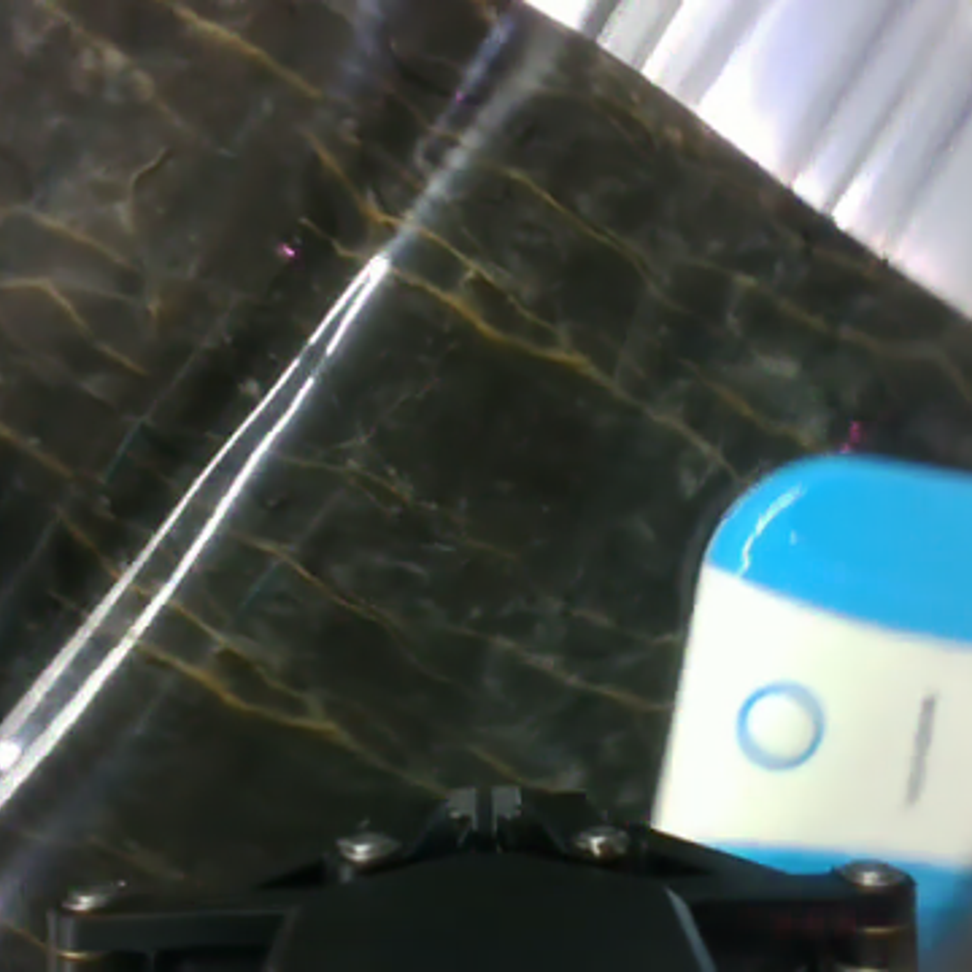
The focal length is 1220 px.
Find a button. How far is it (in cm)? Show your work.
Pixel: (778, 714)
Opposite edges: (738, 726), (822, 726)
Apparent size = 822 − 738 = 84 px
Physical size ≈ 2.7 cm
Distance = focal length × physical size / apparent size = 1220 × 2.7 / 84 = 39.2 cm
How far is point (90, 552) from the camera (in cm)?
39.7
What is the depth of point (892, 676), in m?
0.396
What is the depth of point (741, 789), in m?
0.396
